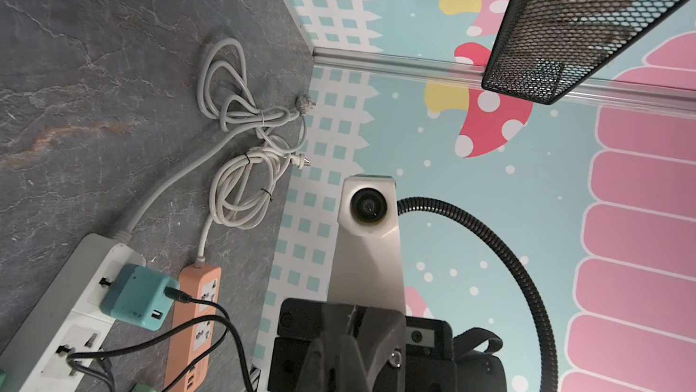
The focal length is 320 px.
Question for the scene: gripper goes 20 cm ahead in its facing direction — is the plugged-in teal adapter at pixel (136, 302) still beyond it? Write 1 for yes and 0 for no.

0

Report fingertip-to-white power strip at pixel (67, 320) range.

About 24.7 cm from the white power strip.

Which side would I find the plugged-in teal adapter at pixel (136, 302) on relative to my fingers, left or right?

Should be left.

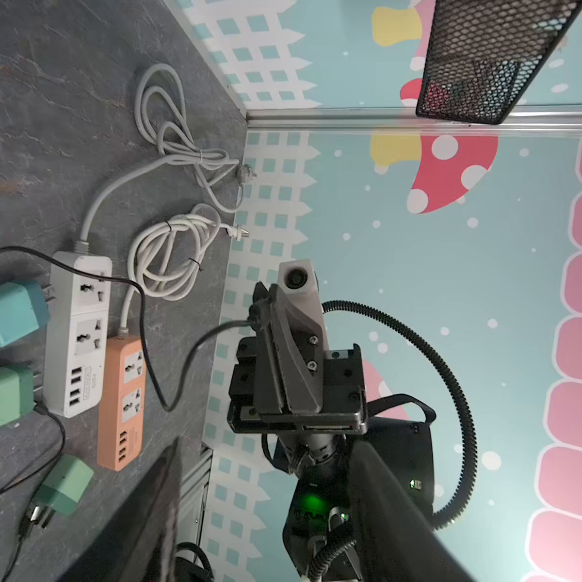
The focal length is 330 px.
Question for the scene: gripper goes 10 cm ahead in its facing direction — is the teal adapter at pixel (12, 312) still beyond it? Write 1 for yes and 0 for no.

1

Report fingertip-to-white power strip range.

About 30.1 cm from the white power strip.

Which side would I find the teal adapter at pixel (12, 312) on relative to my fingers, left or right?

Should be left.

